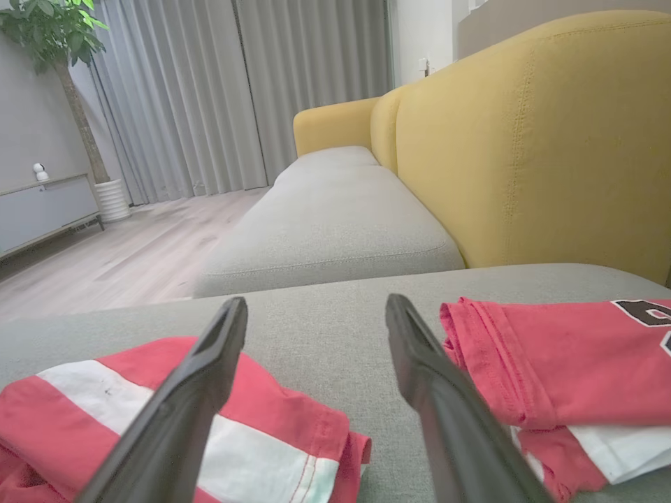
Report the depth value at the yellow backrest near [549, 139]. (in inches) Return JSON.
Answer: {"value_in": 20.5}
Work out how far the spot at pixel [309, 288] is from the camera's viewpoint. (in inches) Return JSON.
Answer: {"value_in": 18.7}
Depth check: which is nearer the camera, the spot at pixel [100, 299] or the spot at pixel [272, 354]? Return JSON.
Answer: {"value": "spot at pixel [272, 354]"}
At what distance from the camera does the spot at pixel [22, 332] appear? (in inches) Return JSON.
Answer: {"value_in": 17.8}
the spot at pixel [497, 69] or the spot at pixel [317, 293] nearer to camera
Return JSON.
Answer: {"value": "spot at pixel [317, 293]"}
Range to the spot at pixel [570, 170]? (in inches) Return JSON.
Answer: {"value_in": 20.8}
